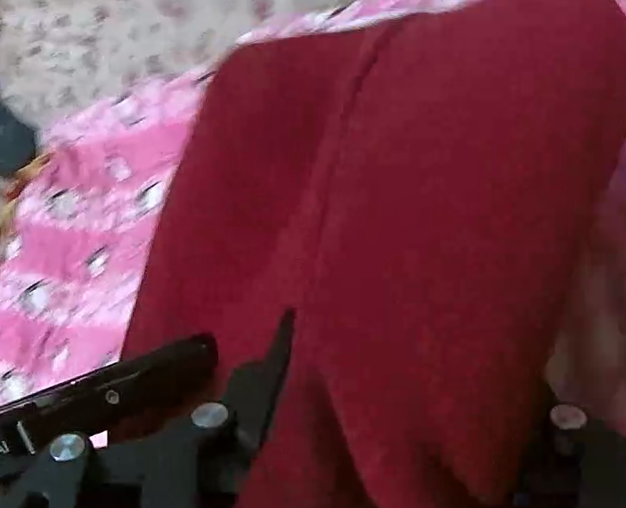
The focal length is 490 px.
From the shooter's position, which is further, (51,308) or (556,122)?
(51,308)

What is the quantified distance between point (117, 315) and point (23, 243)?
0.32 metres

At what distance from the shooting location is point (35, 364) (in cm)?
58.6

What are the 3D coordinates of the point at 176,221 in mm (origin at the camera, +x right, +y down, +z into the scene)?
(-58, -13, 200)

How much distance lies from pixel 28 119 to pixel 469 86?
102.6 cm

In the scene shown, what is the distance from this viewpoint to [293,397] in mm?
93

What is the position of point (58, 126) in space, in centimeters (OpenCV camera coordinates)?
(-42.7, -19.3, 70.2)

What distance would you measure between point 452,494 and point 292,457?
0.095ft

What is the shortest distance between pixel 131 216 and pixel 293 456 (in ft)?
1.91

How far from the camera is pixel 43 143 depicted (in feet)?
3.14

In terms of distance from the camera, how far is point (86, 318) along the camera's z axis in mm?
516

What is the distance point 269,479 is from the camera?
8.1 cm

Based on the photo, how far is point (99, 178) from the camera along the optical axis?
25.96 inches

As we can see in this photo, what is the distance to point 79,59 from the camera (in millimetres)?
645

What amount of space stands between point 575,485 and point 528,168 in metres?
0.06

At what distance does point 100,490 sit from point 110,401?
0.09 meters

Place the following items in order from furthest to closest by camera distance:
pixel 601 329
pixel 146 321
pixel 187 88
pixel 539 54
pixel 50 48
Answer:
pixel 50 48 > pixel 187 88 > pixel 146 321 > pixel 601 329 > pixel 539 54

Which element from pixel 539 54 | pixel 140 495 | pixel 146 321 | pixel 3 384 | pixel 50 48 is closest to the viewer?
pixel 140 495

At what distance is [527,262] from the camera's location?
0.09 metres

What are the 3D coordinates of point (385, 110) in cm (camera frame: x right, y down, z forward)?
(1.9, -3.9, 12.8)

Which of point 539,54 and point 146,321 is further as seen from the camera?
point 146,321

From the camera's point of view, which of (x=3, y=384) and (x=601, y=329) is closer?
(x=601, y=329)

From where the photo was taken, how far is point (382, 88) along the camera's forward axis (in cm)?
13.4
